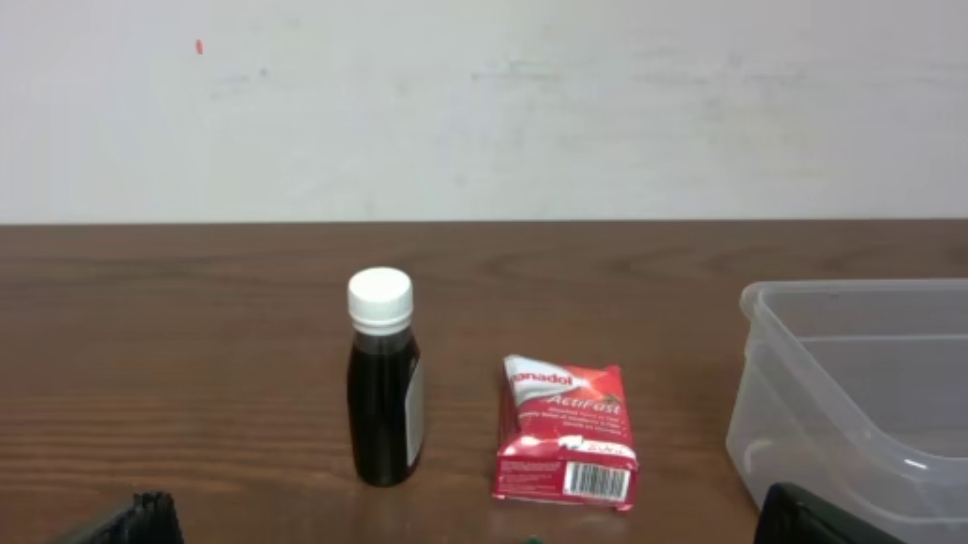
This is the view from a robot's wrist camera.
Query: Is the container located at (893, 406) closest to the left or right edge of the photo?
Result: right
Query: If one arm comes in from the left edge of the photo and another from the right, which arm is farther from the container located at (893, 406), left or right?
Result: left
